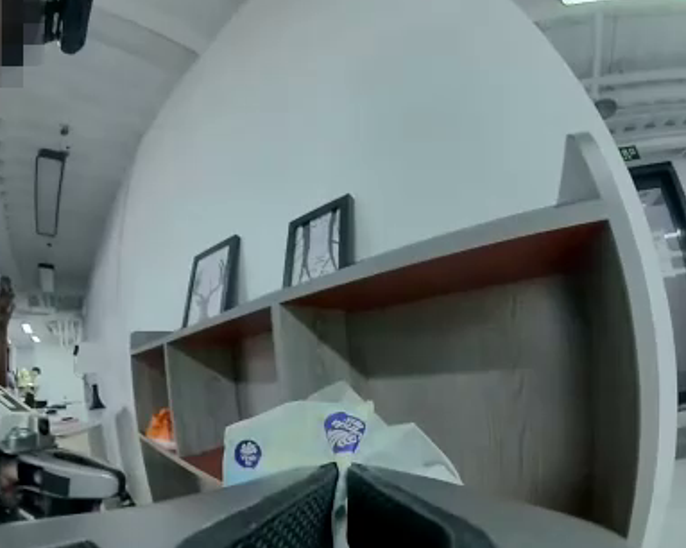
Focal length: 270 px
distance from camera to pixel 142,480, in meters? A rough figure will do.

It's about 0.90 meters away.

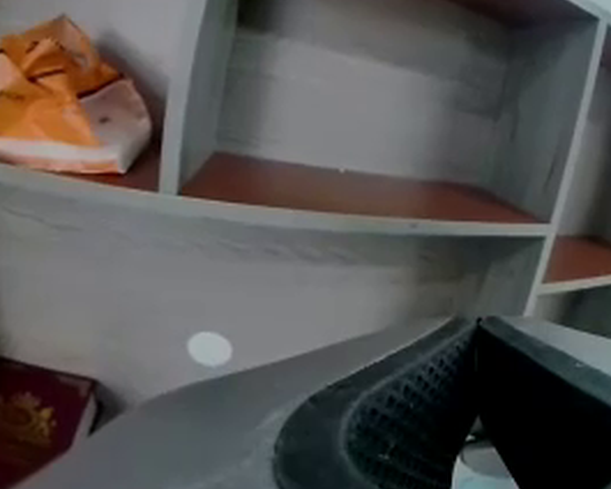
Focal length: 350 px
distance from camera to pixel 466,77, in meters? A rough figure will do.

It's about 0.33 meters away.

